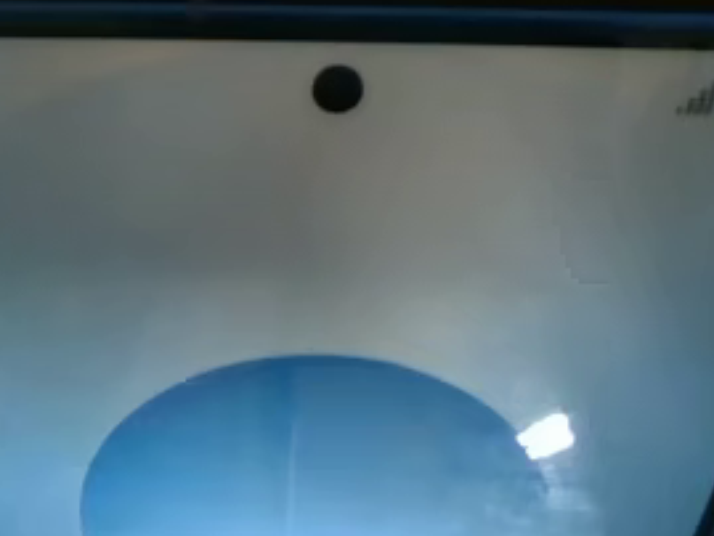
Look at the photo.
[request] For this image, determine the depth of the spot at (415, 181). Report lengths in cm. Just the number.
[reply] 6.4
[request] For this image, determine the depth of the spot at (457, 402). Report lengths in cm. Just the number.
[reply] 7.6
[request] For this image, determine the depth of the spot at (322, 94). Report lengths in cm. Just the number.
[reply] 6.1
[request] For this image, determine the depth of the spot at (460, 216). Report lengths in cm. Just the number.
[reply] 6.6
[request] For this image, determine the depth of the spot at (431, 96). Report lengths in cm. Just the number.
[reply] 6.1
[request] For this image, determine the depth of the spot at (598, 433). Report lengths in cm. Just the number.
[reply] 7.9
